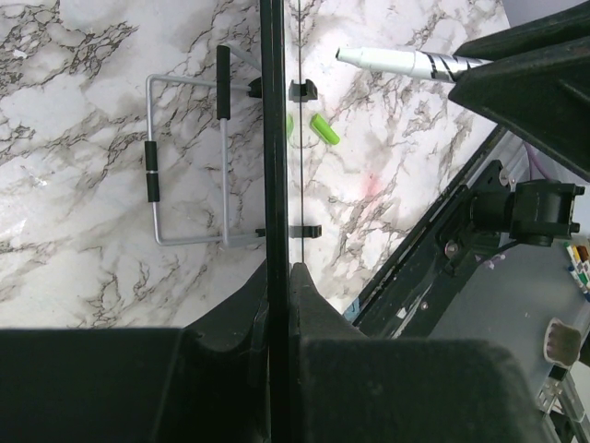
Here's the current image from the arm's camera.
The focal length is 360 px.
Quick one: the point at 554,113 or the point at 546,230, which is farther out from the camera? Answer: point at 546,230
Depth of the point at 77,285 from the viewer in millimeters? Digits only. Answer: 301
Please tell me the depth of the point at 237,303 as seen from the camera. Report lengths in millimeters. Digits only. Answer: 97
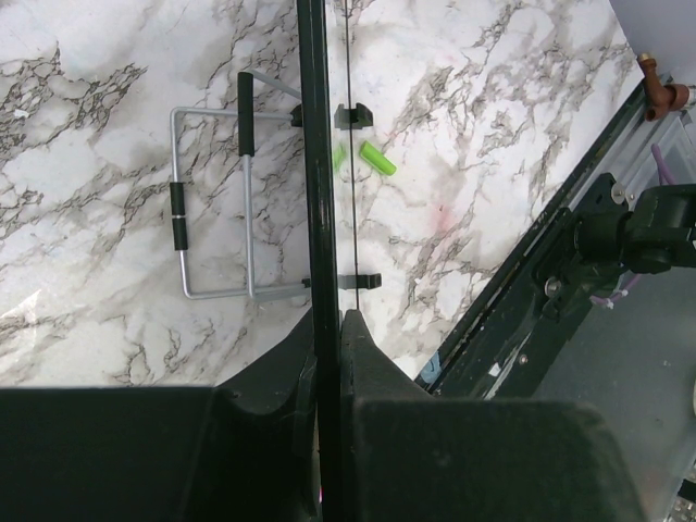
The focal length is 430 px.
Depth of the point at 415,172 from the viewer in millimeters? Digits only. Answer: 444
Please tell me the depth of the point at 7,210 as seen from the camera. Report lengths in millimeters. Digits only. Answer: 294
